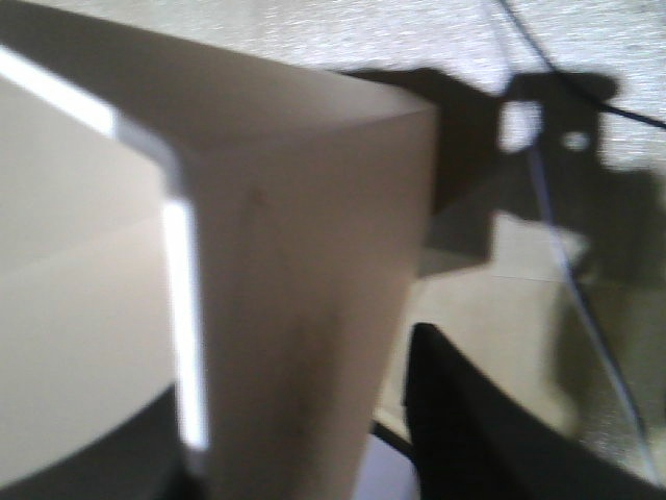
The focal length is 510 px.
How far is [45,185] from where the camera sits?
1.153 ft

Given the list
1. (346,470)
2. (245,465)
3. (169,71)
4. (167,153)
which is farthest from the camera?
(346,470)

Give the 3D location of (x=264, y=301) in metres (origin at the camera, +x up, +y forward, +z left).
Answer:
(-0.011, 0.082, 0.011)

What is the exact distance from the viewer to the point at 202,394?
68 mm

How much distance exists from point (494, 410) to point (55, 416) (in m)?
0.24

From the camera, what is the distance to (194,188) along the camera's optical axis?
0.201 ft

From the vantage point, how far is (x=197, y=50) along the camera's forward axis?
14.1cm

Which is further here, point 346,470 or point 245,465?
point 346,470

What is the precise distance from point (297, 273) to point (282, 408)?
25 mm

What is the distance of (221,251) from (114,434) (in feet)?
0.12

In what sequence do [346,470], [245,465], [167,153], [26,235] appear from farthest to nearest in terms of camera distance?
[26,235]
[346,470]
[245,465]
[167,153]

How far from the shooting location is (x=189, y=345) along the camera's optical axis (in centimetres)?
6.6

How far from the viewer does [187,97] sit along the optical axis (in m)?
0.09

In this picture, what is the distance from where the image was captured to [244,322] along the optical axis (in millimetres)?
76

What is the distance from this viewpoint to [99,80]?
82 millimetres

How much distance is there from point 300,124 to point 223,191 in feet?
0.10

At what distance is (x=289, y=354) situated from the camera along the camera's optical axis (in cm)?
9.4

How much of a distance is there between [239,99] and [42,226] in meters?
0.31

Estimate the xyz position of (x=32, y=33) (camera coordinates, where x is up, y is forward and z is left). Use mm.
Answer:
(37, 96, 56)

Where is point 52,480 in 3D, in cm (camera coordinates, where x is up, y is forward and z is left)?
(-3.2, 6.7, 3.6)

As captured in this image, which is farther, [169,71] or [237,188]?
[169,71]

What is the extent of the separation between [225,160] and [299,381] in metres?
0.05
